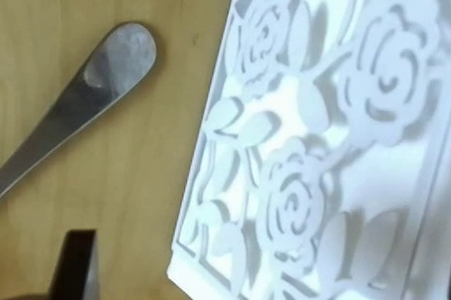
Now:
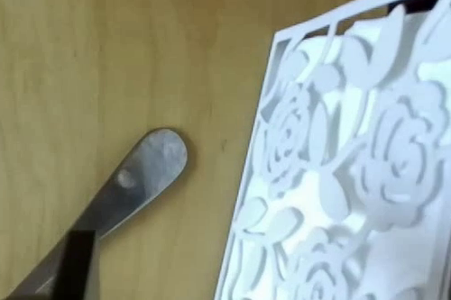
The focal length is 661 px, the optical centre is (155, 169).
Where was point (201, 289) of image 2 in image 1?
[170, 188]
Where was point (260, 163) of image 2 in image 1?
[233, 61]
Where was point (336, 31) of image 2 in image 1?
out of view
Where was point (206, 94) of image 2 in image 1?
out of view
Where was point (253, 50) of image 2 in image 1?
out of view
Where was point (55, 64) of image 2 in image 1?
out of view
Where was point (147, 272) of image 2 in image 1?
[115, 172]
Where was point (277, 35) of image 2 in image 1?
out of view
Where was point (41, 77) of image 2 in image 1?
out of view
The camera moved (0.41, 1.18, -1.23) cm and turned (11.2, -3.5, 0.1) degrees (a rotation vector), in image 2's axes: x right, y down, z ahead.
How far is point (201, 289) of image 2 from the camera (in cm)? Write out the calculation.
Same point in image 1: (170, 188)
Lens distortion: small
Without the rotation = (170, 188) rotated by (-11.2, 3.5, -0.1) degrees = (212, 320)
Disparity in y = 320 − 289 = 31 px
Pixels from centre = 320 − 169 = 151 px
Depth = (focal length × move down − pixels from centre × move ahead) / disparity = (661 × 1.18 − 151 × (-1.23)) / 31 = (779.98 − (-185.73)) / 31 = 965.71 / 31 = 31.2 cm
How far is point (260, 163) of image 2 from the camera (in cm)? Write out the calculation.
Same point in image 1: (233, 61)
Lens distortion: small
Without the rotation = (233, 61) rotated by (-11.2, 3.5, -0.1) degrees = (273, 191)
Disparity in y = 191 − 163 = 28 px
Pixels from centre = 191 − 169 = 22 px
Depth = (focal length × move down − pixels from centre × move ahead) / disparity = (661 × 1.18 − 22 × (-1.23)) / 28 = (779.98 − (-27.06)) / 28 = 807.04 / 28 = 28.8 cm
